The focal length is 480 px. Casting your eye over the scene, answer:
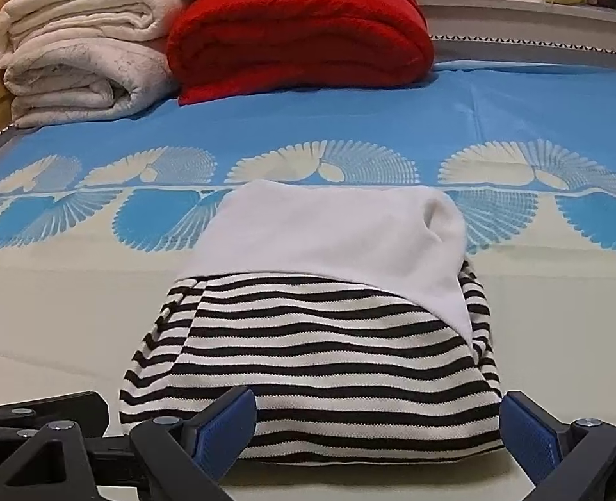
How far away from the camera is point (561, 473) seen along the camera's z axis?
0.065 m

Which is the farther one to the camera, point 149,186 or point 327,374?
point 149,186

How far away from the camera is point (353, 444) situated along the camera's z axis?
26.1 centimetres

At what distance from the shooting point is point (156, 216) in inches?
24.89

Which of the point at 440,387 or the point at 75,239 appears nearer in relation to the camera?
the point at 440,387

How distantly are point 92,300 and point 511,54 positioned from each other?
1147mm

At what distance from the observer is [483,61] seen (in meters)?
1.053

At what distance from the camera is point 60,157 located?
921 millimetres

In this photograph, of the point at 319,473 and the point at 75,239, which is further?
the point at 75,239

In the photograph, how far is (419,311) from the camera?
304mm

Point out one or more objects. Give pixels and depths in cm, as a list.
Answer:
- red blanket (298, 33): 91.5 cm
- striped garment (312, 359): 29.0 cm

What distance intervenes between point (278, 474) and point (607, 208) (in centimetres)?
48.0

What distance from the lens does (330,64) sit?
96.0 cm

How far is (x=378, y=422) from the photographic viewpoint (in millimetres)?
260

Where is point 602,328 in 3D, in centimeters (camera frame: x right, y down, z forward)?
(25.2, 6.5, 35.4)

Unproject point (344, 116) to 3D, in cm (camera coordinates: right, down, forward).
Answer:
(6.0, -23.9, 83.6)

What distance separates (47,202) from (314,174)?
0.476m

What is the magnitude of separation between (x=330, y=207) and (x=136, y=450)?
13.55 inches
